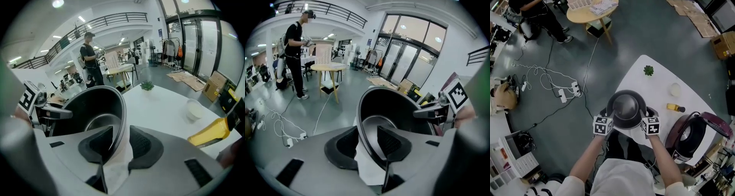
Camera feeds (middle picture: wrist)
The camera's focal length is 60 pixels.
Distance from the spot at (316, 118) to the dark inner pot at (398, 111) in centimeters? Digits only. 115.2
Am I right that the spot at (402, 78) is closer to the camera than the dark inner pot at (398, 111), or not? (Y/N) N
distance camera the spot at (326, 112)
Report lengths in centimeters. Digits only. 89.3
Which is the far one, the spot at (316, 118) or the spot at (339, 60)? spot at (339, 60)
